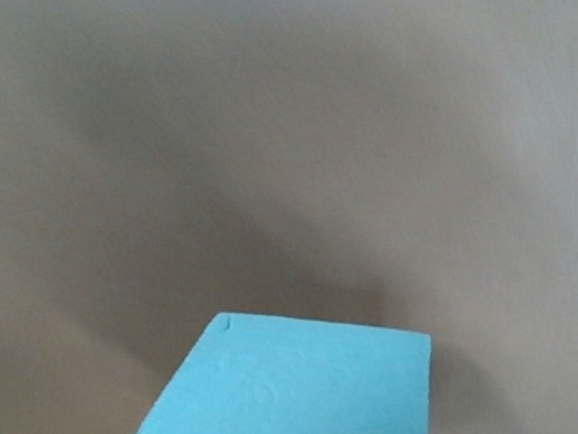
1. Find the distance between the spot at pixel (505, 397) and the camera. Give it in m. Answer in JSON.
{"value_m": 0.186}
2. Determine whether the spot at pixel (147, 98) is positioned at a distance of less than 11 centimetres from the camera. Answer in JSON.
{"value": false}
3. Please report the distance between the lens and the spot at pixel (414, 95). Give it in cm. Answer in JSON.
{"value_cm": 17.8}
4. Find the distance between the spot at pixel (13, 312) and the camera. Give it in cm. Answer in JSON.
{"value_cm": 22.9}
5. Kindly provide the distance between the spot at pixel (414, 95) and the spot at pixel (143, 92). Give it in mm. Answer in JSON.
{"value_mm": 87}
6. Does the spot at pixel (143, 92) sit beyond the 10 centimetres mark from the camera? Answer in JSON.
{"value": true}
